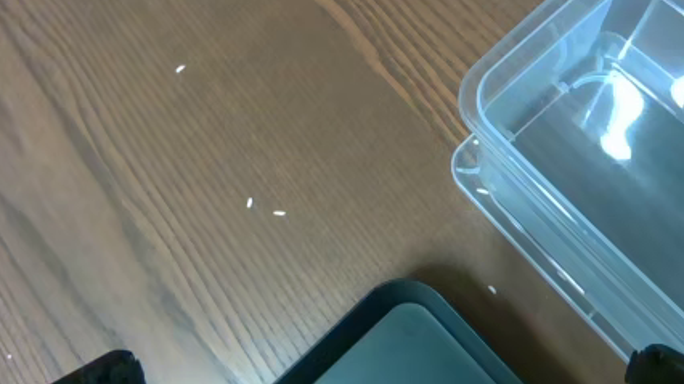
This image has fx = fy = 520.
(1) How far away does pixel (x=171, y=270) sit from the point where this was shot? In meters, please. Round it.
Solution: around 0.34 m
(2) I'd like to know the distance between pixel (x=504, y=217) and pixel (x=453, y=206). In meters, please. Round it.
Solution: around 0.03 m
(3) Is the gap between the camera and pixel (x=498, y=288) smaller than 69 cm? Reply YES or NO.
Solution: YES
